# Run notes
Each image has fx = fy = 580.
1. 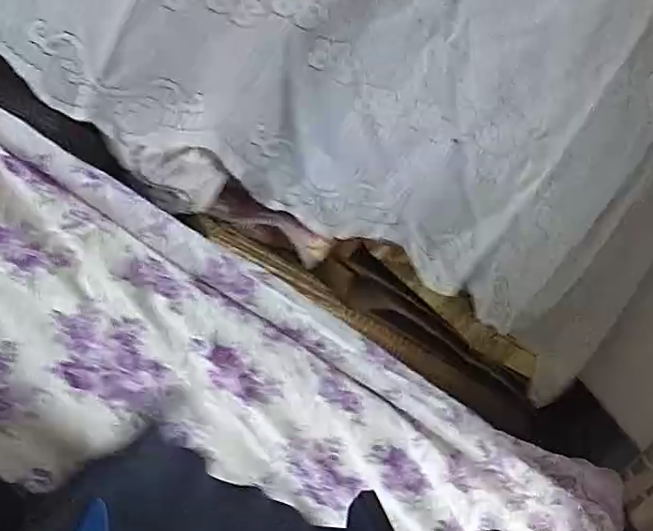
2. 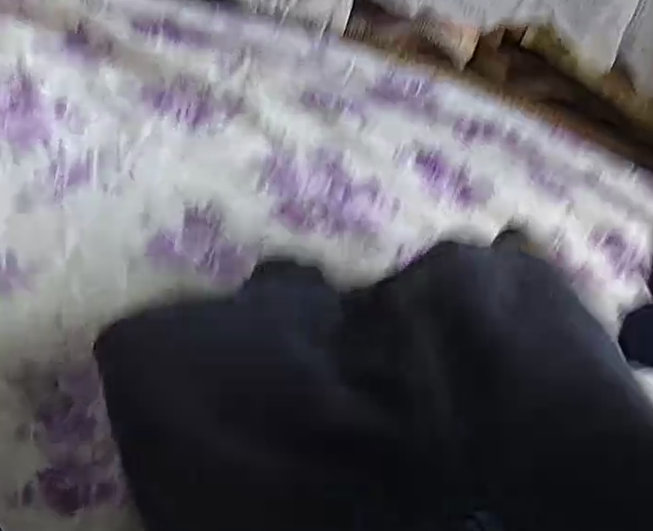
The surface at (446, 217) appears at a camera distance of 12.5 inches.
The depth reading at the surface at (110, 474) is 5.4 inches.
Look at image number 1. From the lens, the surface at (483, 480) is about 20.2 inches away.
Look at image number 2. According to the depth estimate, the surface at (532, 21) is 21.1 inches from the camera.
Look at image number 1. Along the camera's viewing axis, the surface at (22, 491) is 7.4 inches out.
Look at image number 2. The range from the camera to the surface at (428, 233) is 11.9 inches.
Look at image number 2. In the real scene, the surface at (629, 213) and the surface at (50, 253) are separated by 16.7 inches, point to point.
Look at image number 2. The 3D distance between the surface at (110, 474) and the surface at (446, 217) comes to 9.2 inches.
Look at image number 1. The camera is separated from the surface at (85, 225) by 13.7 inches.
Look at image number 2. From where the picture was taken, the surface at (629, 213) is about 16.8 inches away.
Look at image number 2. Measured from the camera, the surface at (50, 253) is 7.3 inches away.
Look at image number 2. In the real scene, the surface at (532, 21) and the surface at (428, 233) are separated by 14.7 inches, point to point.
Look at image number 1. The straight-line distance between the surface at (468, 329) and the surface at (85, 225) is 22.4 inches.
